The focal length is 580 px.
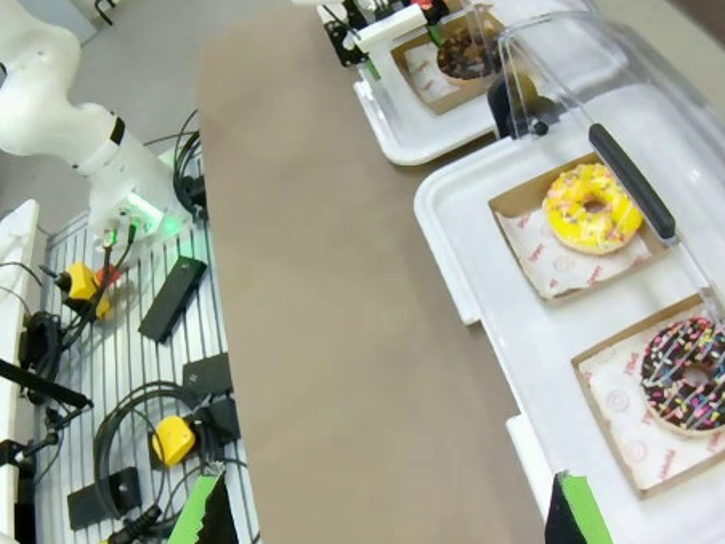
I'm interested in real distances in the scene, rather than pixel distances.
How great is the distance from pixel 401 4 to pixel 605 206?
0.999 ft

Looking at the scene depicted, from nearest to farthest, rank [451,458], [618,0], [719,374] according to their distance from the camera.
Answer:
[719,374] → [451,458] → [618,0]

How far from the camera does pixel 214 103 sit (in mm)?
899

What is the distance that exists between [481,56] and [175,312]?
1.958ft

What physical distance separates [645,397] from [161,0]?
11.152 ft

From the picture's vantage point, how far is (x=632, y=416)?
43.1cm

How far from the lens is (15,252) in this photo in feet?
3.608

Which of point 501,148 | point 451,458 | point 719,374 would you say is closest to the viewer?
point 719,374

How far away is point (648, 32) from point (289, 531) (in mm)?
1848

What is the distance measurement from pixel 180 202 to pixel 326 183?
400mm

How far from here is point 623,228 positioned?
49.3 centimetres

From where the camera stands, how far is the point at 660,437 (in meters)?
0.413

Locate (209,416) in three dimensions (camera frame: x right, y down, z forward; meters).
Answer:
(-0.213, 0.198, 0.770)

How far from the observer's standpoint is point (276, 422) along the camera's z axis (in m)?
0.568

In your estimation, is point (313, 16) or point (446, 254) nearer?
point (446, 254)

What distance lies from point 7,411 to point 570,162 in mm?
928

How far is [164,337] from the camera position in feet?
2.932

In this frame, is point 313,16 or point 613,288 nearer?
point 613,288

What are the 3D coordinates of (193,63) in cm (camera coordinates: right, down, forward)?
(-74.8, -93.7, 241.6)

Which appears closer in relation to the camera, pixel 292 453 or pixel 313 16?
pixel 292 453

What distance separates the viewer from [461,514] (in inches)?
17.87

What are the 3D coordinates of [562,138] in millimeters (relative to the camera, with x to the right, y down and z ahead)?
(206, -140, 571)

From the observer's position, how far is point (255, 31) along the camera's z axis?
96.7cm
